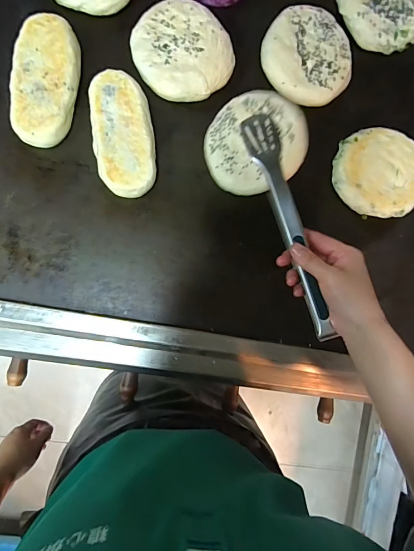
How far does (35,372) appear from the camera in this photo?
1334 mm

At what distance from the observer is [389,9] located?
18.15 inches

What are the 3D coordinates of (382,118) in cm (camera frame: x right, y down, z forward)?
(24.6, -22.0, 48.4)

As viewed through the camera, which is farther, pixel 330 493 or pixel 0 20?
pixel 330 493

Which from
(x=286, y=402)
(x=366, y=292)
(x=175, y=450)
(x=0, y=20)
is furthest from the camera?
(x=286, y=402)

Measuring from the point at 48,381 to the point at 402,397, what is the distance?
1314 mm

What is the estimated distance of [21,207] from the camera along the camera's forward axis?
41.1 centimetres

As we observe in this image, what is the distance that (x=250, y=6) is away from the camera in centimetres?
46.5

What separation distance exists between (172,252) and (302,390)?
0.830 ft

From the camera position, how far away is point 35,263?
0.414 metres

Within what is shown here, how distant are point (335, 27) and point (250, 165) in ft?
0.742

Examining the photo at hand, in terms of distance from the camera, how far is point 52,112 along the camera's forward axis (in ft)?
1.294

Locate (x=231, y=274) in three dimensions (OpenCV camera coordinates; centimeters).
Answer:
(3.2, -0.1, 44.9)

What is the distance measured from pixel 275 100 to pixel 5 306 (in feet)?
1.324

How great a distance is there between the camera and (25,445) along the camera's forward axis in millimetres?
537

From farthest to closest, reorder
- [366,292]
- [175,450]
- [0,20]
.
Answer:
[0,20] > [366,292] > [175,450]

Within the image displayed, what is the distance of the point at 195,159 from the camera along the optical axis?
0.438m

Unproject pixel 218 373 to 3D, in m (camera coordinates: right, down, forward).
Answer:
(0.015, 0.126, 0.445)

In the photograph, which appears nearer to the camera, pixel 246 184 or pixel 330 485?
pixel 246 184

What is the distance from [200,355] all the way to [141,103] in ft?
1.029

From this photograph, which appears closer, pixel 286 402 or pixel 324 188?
pixel 324 188

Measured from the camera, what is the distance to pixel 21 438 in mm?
544

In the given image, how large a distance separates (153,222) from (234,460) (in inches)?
10.98
